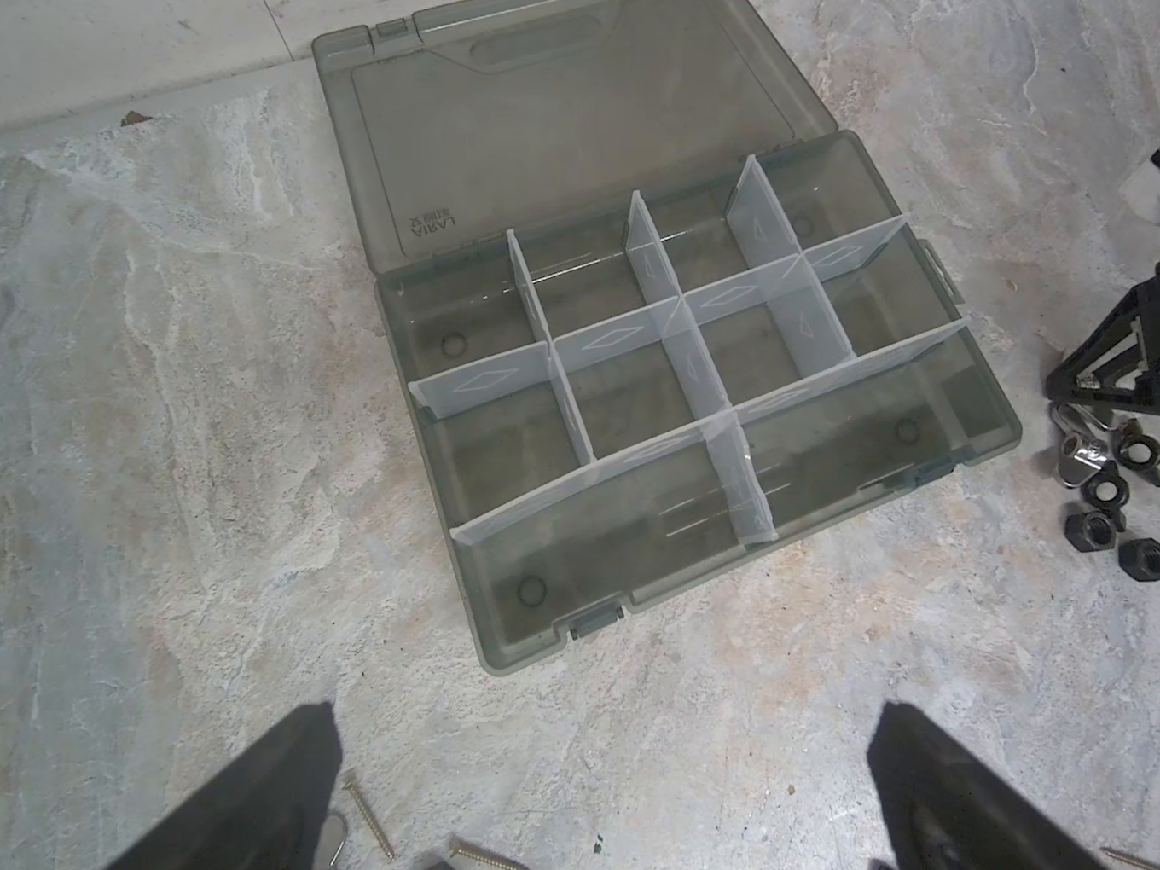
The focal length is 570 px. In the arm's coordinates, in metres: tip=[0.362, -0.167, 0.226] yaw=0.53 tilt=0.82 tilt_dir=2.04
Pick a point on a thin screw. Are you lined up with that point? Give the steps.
Thin screw: pixel (351, 792)
Where the gripper would land, going straight down: (571, 663)
Error right in the picture ≈ -0.105 m
Error up in the picture ≈ -0.052 m
Picture right, in the arm's axes = (cos(yaw), sin(yaw)) = (cos(0.53), sin(0.53)) = (0.863, 0.506)
Picture up, in the arm's axes = (-sin(yaw), cos(yaw)) = (-0.506, 0.863)
Move = error right * picture right + error up * picture up = -0.105 * (0.863, 0.506) + (-0.052) * (-0.506, 0.863) = (-0.064, -0.098) m
Target = tip + move = (0.362, -0.167) + (-0.064, -0.098) = (0.298, -0.265) m
Distance to move = sqrt((-0.064)^2 + (-0.098)^2) = 0.117 m
Lined up (within 0.02 m)? 0.117 >= 0.02, so no
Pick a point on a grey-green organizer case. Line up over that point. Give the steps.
Grey-green organizer case: pixel (693, 362)
Where the gripper would land, going straight down: (571, 663)
Error right in the picture ≈ 0.065 m
Error up in the picture ≈ 0.143 m
Picture right, in the arm's axes = (cos(yaw), sin(yaw)) = (cos(0.53), sin(0.53)) = (0.863, 0.506)
Picture up, in the arm's axes = (-sin(yaw), cos(yaw)) = (-0.506, 0.863)
Move = error right * picture right + error up * picture up = 0.065 * (0.863, 0.506) + 0.143 * (-0.506, 0.863) = (-0.016, 0.156) m
Target = tip + move = (0.362, -0.167) + (-0.016, 0.156) = (0.346, -0.011) m
Distance to move = sqrt((-0.016)^2 + 0.156^2) = 0.157 m
Already lined up (within 0.02 m)? 0.157 >= 0.02, so no
